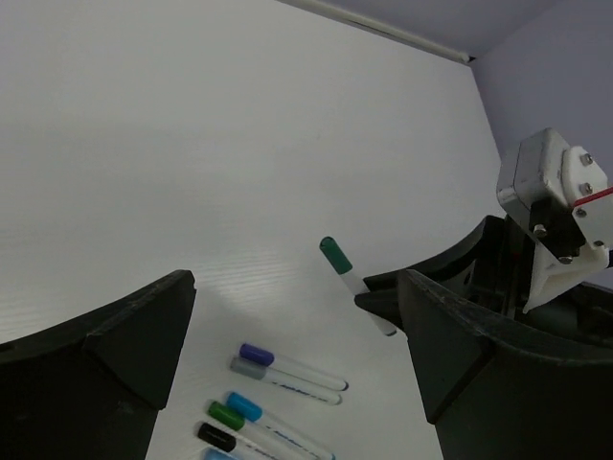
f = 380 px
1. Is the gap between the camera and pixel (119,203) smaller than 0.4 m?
yes
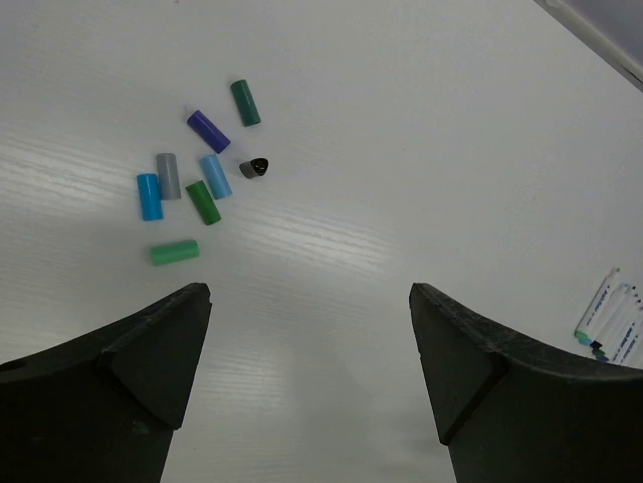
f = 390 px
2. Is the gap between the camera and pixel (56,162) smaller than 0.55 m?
yes
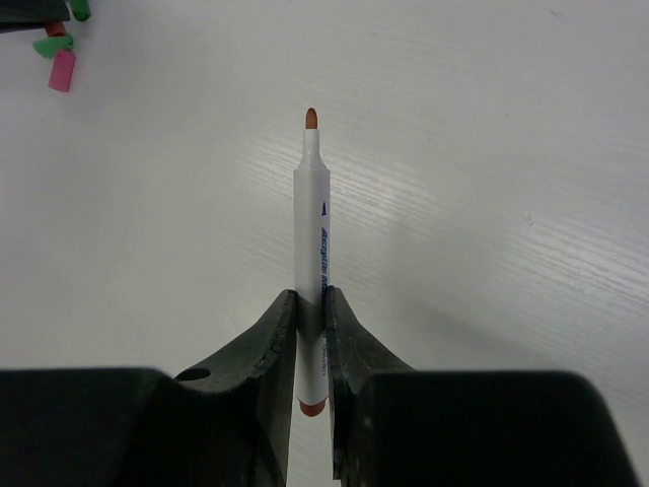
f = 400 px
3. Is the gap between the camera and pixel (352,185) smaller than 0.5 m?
yes
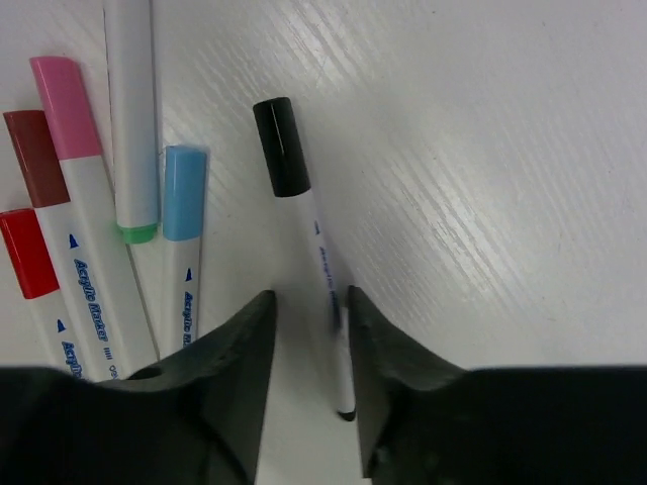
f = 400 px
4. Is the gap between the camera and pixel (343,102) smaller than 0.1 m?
no
